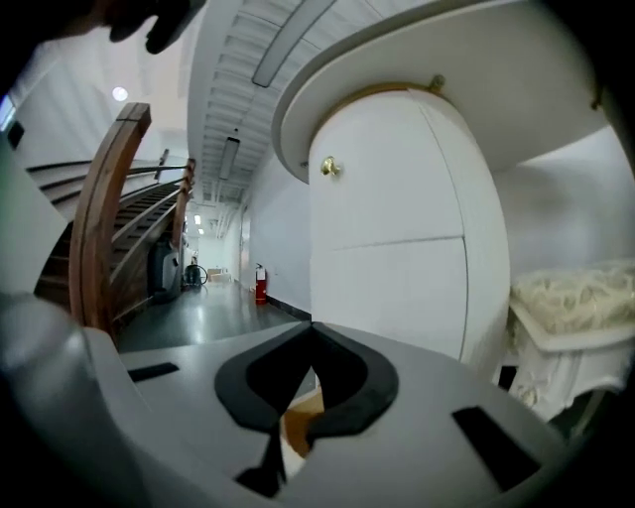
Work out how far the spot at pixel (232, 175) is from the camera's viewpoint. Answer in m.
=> Its depth is about 2.98m.
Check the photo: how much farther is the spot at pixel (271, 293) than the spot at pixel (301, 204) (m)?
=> The gap is 0.44m.
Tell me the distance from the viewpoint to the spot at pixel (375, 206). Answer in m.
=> 0.16m or so.
